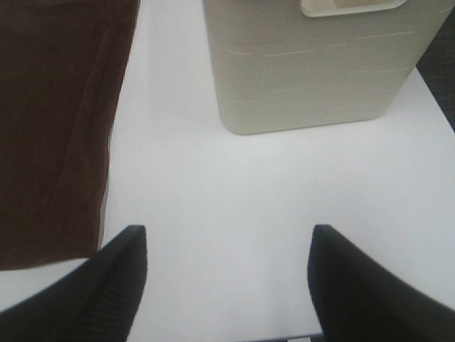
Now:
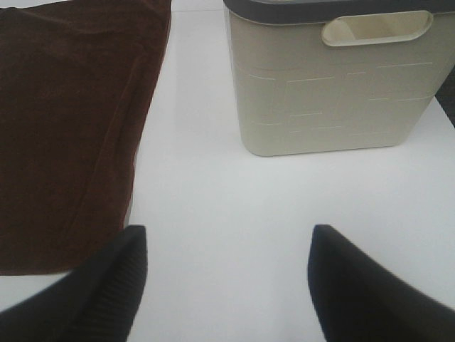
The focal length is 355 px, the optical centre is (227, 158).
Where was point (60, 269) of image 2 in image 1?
[36, 264]
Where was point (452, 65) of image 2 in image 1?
[434, 34]
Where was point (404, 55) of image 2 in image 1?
[385, 25]
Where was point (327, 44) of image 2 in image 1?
[306, 14]
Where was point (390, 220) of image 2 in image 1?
[372, 194]
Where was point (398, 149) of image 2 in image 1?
[379, 122]
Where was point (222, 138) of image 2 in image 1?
[200, 116]
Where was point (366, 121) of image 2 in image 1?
[347, 94]
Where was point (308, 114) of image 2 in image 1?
[288, 89]
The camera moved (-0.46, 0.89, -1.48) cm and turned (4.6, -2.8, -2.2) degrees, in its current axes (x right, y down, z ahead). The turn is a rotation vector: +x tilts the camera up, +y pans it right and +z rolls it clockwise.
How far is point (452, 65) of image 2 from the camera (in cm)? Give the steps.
In image 1: (434, 34)
Lens distortion: small
With the camera's turn undone = (434, 34) rotated by (-4.6, 2.8, 2.2) degrees = (457, 70)
Disparity in x = 457 - 452 = 5 px, too small to triangulate
Depth: about 35.8 cm
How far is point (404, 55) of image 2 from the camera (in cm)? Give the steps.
In image 1: (385, 25)
Lens distortion: small
With the camera's turn undone = (385, 25) rotated by (-4.6, 2.8, 2.2) degrees = (406, 60)
Disparity in y = 60 - 55 = 5 px, too small to triangulate
Depth: about 34.0 cm
